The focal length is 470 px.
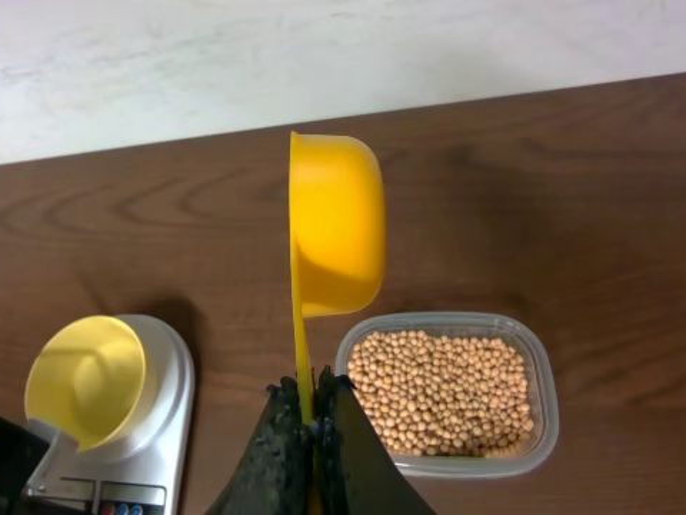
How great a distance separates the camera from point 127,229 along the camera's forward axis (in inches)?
22.09

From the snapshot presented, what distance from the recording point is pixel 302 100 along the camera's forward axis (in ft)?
1.85

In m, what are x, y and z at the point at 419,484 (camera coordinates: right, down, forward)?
(0.063, 0.190, 0.396)

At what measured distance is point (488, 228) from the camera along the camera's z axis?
1.618ft

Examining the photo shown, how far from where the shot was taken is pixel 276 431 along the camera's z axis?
0.235 ft

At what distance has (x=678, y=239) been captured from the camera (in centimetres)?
46.1

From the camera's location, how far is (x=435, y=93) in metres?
0.56

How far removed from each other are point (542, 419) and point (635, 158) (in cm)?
31.3

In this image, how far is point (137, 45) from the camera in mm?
482

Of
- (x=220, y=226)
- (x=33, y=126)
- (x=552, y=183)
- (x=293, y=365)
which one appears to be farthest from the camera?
(x=33, y=126)

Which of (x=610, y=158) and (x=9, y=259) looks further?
(x=9, y=259)

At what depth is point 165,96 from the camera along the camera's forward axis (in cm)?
54.7

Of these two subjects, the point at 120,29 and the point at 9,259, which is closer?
the point at 120,29

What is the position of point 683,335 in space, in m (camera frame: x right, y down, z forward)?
(0.289, 0.066, 0.422)

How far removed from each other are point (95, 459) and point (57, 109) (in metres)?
0.43

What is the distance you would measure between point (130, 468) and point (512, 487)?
1.089ft

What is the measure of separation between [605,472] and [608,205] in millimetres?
250

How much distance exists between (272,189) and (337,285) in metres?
0.46

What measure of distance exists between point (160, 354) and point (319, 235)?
1.259ft

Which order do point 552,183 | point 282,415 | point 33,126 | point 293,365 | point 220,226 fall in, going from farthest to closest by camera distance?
point 33,126, point 220,226, point 552,183, point 293,365, point 282,415

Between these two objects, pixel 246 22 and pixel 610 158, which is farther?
pixel 610 158

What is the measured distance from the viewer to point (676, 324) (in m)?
0.43

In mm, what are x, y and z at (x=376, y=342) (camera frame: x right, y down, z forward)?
(27, 70, 387)
